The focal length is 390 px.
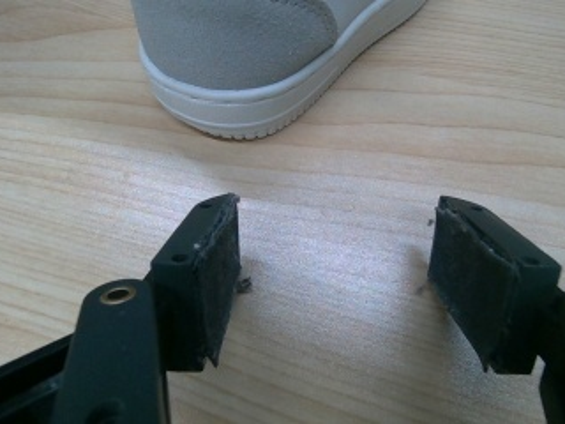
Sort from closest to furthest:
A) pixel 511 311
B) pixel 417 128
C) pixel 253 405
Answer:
1. pixel 511 311
2. pixel 253 405
3. pixel 417 128

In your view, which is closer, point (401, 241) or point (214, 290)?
point (214, 290)

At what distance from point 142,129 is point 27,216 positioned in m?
0.04

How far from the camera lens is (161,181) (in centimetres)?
12.5

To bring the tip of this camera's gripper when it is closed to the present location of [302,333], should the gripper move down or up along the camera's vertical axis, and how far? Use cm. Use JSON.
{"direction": "down", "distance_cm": 2.5}

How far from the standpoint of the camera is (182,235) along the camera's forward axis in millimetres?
74

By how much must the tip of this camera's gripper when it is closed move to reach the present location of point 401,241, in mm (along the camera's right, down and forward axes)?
(20, 2, 0)

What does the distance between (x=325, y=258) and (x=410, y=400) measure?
1.64 inches

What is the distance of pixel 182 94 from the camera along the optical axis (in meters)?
0.12

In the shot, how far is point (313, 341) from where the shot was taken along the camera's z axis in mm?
99

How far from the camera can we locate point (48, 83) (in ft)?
0.49

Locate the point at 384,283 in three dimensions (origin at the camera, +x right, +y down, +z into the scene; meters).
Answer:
(0.028, 0.020, 0.106)

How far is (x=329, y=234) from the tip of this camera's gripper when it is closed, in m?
0.003

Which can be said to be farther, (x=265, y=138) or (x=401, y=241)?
(x=265, y=138)

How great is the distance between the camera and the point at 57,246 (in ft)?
0.38

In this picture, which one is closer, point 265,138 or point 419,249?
point 419,249

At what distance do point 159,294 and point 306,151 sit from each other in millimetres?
77

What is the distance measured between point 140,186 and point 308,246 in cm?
5.7

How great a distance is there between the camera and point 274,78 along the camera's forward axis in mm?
113

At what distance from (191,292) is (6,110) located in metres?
0.12

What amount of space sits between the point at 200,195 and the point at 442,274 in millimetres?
75

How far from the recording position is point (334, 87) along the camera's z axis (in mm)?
143

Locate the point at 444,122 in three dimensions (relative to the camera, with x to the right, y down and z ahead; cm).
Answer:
(5.7, -3.2, 13.3)

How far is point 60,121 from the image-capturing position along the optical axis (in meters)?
0.14

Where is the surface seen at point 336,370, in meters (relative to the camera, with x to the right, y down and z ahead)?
(0.014, 0.040, 0.095)

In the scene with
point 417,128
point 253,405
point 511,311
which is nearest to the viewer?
point 511,311

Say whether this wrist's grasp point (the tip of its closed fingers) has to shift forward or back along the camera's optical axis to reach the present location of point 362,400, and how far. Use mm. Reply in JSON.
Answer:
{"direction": "back", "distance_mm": 20}
